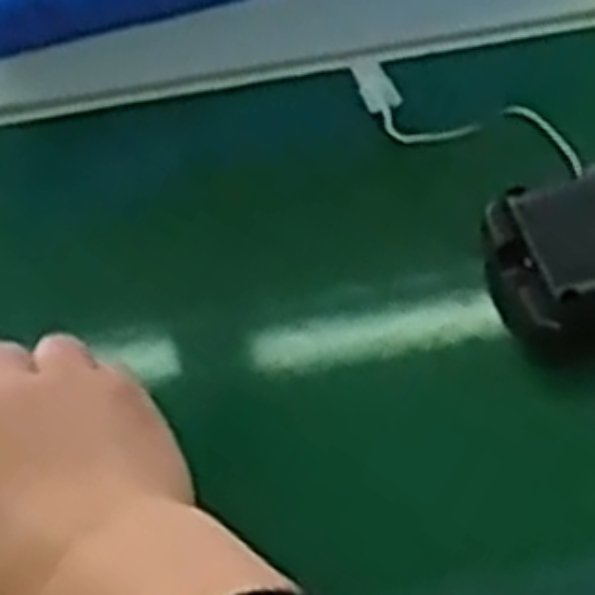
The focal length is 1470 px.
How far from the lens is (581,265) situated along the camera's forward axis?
0.491 meters

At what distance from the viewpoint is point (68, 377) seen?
0.443 meters

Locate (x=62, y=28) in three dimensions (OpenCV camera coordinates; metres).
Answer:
(-0.101, -0.116, 0.640)

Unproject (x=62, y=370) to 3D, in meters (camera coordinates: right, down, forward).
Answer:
(-0.069, 0.021, 0.447)

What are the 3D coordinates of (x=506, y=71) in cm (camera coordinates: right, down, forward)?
(10.0, -10.9, 69.8)

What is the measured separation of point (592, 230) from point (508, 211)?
3.0 centimetres

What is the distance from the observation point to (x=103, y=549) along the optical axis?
374 millimetres

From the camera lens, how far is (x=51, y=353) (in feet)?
1.503

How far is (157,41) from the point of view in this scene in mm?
661

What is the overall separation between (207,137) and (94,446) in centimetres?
25.4

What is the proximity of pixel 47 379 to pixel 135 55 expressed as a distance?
0.261 m

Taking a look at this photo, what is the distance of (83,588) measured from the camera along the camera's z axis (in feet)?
1.191

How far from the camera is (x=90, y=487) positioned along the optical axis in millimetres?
398

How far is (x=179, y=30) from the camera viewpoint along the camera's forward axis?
0.656 m

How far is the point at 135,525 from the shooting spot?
1.260 ft
